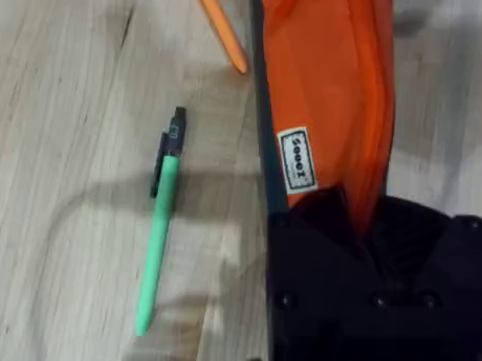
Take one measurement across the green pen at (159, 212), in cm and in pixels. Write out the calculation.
Actual size ≈ 14.6 cm
Endpoints: (139, 335), (177, 108)
Apparent size = √((177 − 139)² + (335 − 108)²) = 230 px
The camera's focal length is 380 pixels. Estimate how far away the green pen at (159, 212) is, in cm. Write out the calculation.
Distance from the camera = focal length × actual size ÷ apparent size = 380 × 14.6 ÷ 230 = 24.1 cm
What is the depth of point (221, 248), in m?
0.251
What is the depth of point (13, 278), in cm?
23.7
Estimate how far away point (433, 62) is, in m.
0.283
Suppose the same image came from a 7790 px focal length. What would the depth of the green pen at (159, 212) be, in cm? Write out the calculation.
Distance from the camera = focal length × actual size ÷ apparent size = 7790 × 14.6 ÷ 230 = 494.5 cm
